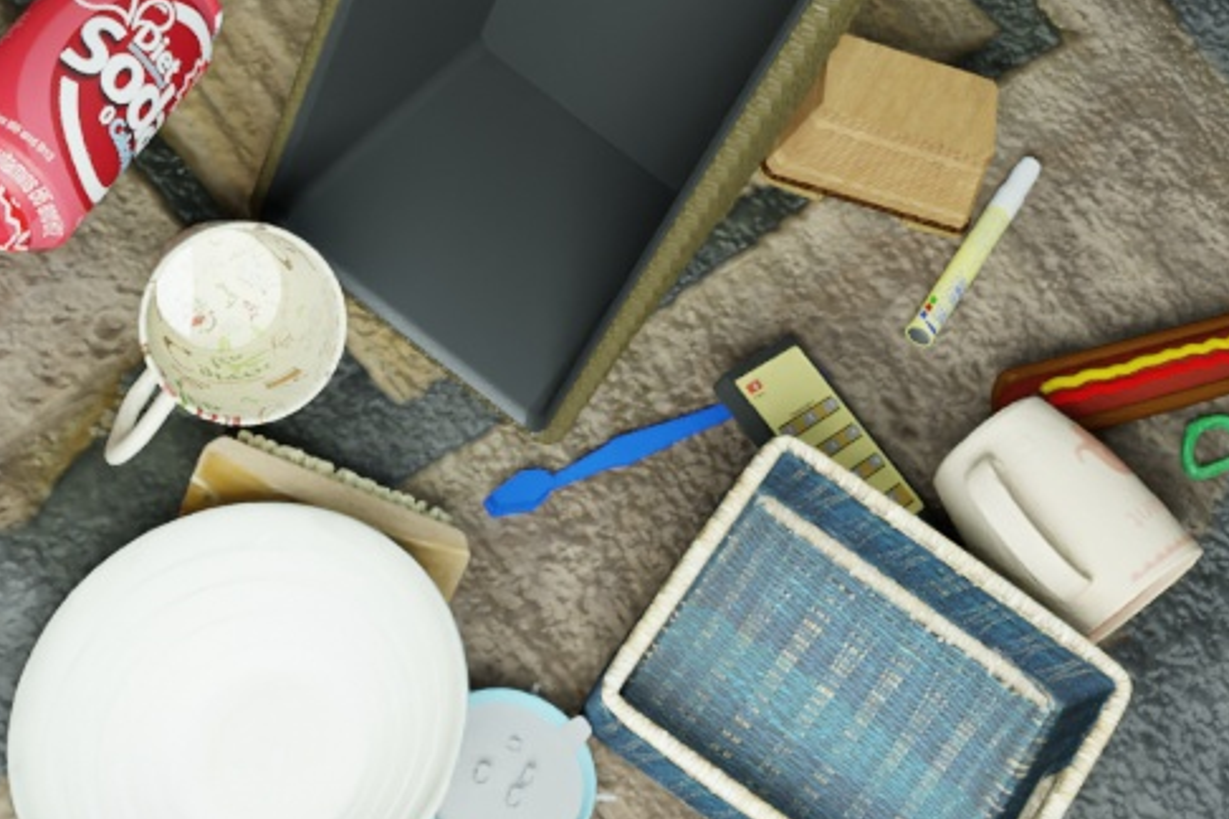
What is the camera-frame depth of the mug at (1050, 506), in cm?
104.3
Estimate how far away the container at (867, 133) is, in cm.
114.3
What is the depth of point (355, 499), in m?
0.95
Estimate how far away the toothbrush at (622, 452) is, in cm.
105.4
